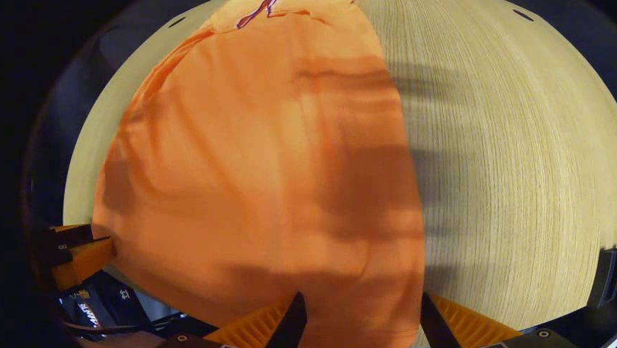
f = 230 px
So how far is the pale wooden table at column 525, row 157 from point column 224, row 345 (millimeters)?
241
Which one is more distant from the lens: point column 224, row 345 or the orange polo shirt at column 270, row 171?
orange polo shirt at column 270, row 171
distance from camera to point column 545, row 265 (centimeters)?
9.0
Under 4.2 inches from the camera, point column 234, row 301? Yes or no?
No
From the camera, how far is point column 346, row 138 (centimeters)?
15.4
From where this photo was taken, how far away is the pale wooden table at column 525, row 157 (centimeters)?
11.9
